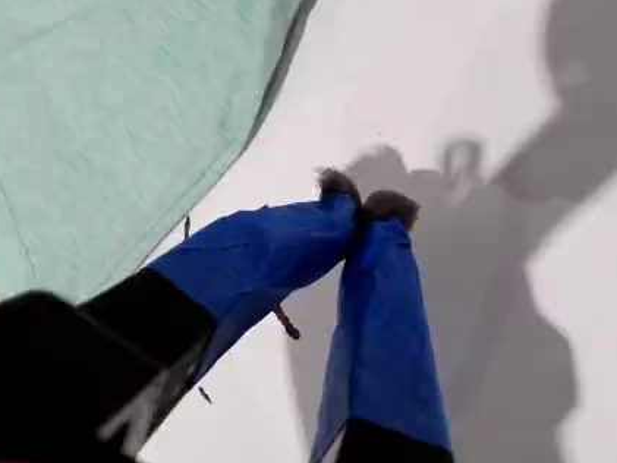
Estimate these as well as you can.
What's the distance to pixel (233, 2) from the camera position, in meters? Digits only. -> 0.227
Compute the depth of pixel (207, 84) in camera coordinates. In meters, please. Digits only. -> 0.237
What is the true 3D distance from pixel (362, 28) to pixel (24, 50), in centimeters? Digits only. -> 13.6
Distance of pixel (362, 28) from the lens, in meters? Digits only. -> 0.211
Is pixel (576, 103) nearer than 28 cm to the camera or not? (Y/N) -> Y
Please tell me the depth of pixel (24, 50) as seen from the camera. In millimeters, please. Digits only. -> 276
